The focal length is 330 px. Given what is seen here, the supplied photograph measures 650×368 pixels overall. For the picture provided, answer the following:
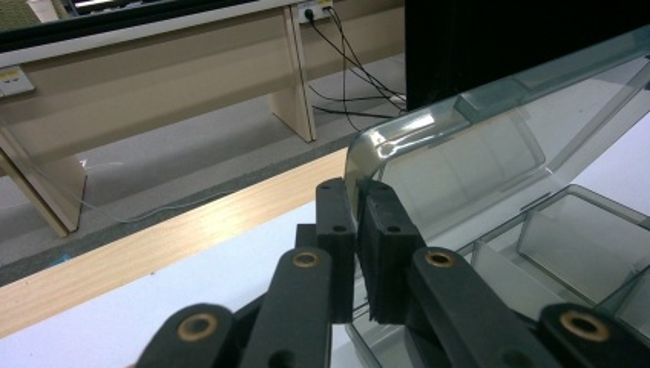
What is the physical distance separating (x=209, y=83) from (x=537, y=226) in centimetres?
147.0

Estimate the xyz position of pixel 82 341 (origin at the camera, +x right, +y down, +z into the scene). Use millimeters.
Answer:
(-174, 113, 237)

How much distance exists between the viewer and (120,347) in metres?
0.229

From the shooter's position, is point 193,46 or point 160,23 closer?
point 160,23

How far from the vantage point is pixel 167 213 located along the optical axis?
1.477 meters

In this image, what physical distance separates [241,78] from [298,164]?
483 mm

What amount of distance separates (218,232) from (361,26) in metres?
1.569

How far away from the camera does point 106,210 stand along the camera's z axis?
1555 mm

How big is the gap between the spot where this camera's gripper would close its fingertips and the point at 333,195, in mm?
16

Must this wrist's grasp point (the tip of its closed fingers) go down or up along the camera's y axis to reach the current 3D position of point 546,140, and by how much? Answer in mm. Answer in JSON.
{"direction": "up", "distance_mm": 32}

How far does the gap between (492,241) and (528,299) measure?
0.044 meters

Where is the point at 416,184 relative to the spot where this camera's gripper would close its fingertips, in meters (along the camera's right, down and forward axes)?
(0.029, -0.007, 0.026)

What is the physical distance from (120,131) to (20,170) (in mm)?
365

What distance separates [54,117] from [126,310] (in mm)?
1345

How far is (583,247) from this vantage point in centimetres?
19.9

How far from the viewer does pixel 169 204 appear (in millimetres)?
1532

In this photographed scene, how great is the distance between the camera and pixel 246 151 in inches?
73.39

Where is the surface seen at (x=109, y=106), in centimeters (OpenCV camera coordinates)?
(-85.0, -30.7, 130.4)

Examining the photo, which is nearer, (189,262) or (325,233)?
(325,233)

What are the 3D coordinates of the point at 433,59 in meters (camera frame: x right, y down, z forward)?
(0.418, -0.485, 1.282)

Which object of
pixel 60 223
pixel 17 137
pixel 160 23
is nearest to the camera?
pixel 160 23

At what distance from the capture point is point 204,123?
2.255 metres

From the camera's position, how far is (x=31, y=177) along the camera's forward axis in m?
1.272

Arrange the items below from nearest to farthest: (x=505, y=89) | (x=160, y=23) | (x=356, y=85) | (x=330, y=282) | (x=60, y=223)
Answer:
(x=330, y=282) → (x=505, y=89) → (x=160, y=23) → (x=60, y=223) → (x=356, y=85)

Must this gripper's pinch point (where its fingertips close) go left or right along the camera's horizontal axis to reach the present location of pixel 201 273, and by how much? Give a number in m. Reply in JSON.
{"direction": "left", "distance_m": 0.112}

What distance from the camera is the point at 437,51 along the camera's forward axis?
4.124 feet
